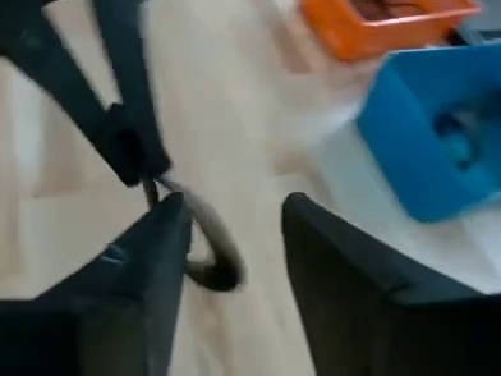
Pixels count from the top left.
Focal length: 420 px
The vertical direction in the picture that takes the blue bin near <487, 120> to the orange basket near <385, 3> is up.
In this photo, the way the blue bin near <487, 120> must go, left or right, to reach the orange basket near <385, 3> is left.
